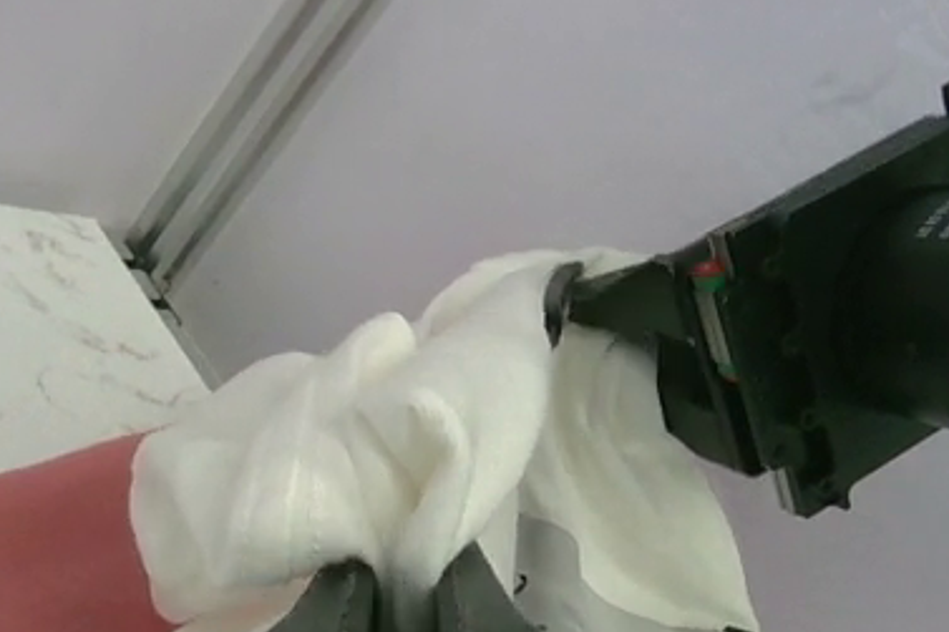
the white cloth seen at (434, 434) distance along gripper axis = 1.0 cm
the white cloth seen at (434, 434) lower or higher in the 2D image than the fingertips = higher
